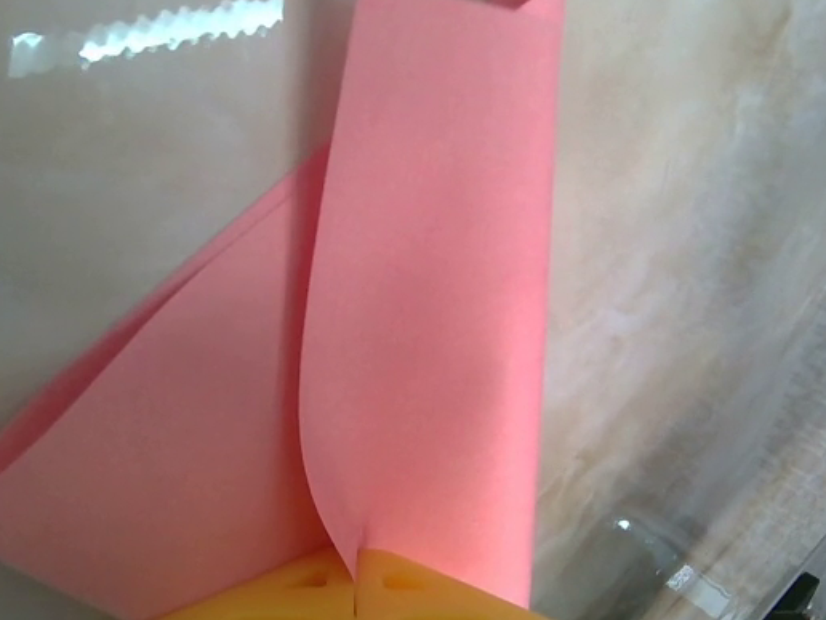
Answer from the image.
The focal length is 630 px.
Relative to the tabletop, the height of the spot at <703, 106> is 0 millimetres.
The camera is 53 millimetres above the tabletop.
